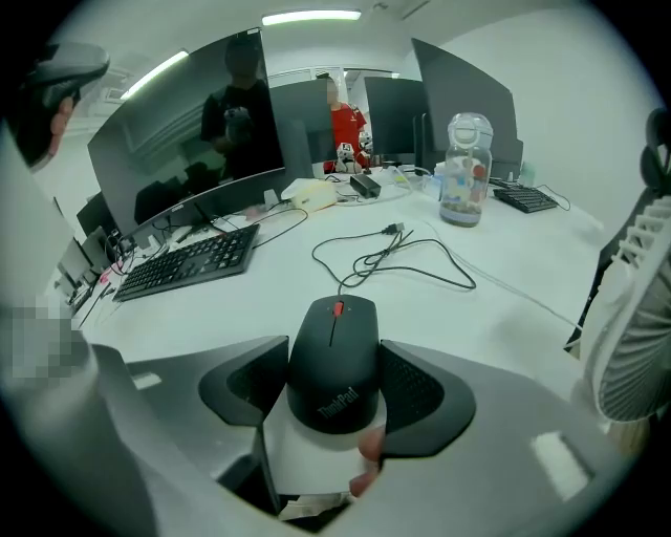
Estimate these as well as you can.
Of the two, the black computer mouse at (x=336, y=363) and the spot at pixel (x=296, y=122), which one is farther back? The spot at pixel (x=296, y=122) is the more distant one.
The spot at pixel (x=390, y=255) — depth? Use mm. It's roughly 196 mm from the lens.
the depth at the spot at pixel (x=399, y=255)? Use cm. Approximately 19.3 cm.
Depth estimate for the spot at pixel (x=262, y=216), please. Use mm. It's roughly 396 mm from the lens.
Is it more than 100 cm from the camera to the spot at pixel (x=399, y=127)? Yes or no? No.
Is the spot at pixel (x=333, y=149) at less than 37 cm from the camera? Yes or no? No.
